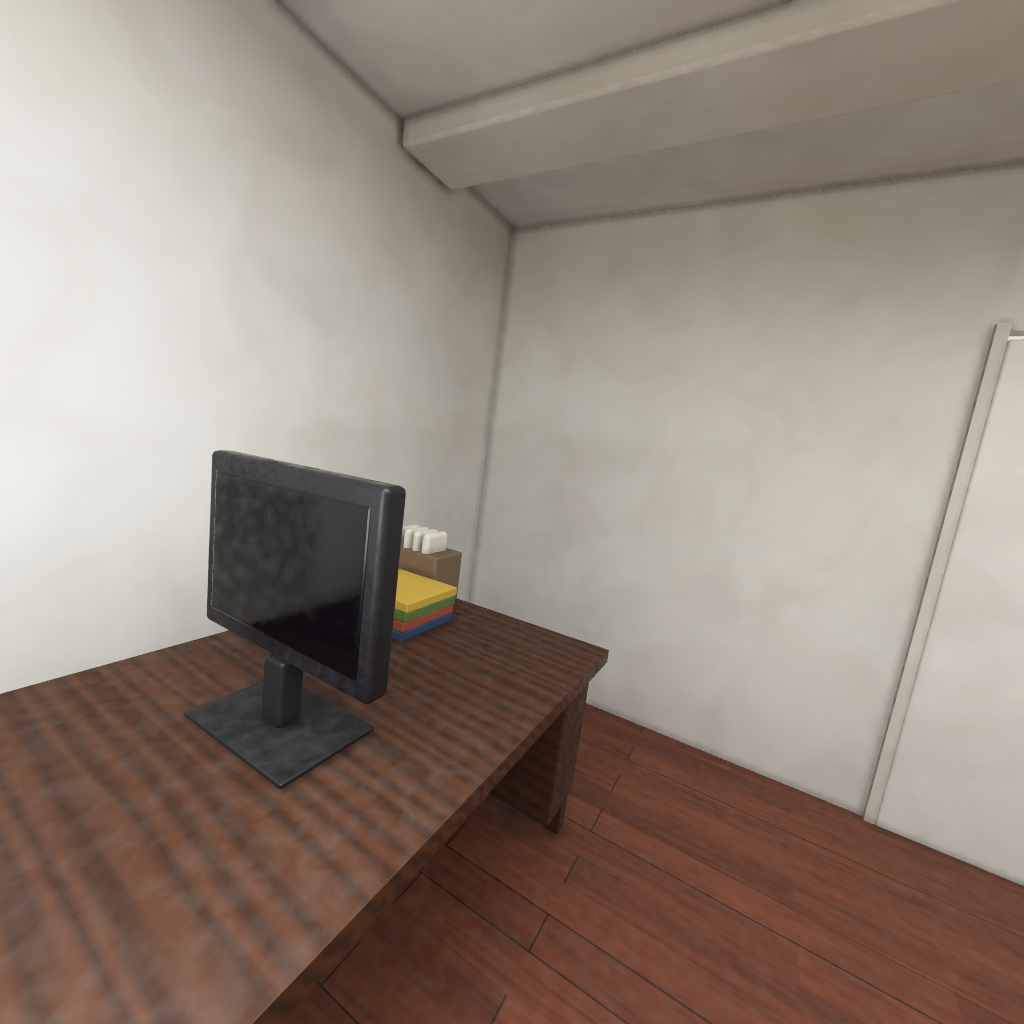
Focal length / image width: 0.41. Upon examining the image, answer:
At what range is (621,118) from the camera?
1.590 metres

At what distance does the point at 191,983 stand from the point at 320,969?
0.498ft

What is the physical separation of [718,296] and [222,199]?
2054mm

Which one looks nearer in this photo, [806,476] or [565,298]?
[806,476]

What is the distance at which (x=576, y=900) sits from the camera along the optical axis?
1.488 metres

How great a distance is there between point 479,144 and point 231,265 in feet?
3.596

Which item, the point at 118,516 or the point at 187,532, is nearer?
the point at 118,516

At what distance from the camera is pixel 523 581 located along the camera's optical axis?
2838mm

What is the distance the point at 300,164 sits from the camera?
158.0 cm

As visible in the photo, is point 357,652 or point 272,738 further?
point 272,738

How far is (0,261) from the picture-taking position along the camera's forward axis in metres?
1.040

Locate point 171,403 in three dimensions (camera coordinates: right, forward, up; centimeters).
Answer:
(-103.1, 138.0, 32.9)

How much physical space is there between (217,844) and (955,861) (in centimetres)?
269.3

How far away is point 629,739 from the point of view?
7.823 ft

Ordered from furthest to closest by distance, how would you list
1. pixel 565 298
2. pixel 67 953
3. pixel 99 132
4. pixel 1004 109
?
1. pixel 565 298
2. pixel 1004 109
3. pixel 99 132
4. pixel 67 953

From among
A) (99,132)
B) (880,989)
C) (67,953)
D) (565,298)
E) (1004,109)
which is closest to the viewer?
(67,953)

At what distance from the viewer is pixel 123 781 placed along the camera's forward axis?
2.759ft

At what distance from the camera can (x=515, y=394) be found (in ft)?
9.136

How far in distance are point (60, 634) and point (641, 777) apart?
2.218 metres

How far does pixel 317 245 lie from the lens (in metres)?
1.688

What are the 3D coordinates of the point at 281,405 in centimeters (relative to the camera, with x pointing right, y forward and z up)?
(-85.0, 168.1, 39.3)

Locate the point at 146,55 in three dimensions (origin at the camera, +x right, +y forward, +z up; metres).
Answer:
(-0.954, 1.189, 1.192)

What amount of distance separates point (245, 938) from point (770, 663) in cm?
225.3
